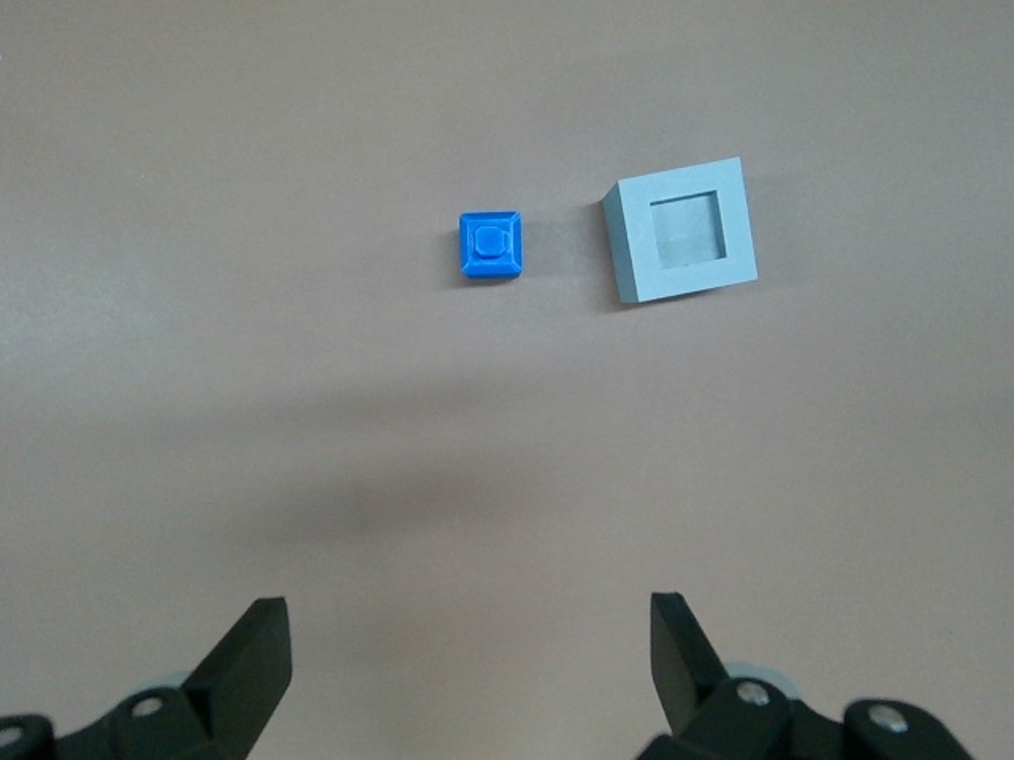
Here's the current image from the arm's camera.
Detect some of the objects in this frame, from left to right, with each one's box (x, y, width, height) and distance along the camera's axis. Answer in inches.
1. small blue block: [459, 211, 64, 68], 17.9 in
2. small blue block: [602, 158, 155, 144], 17.8 in

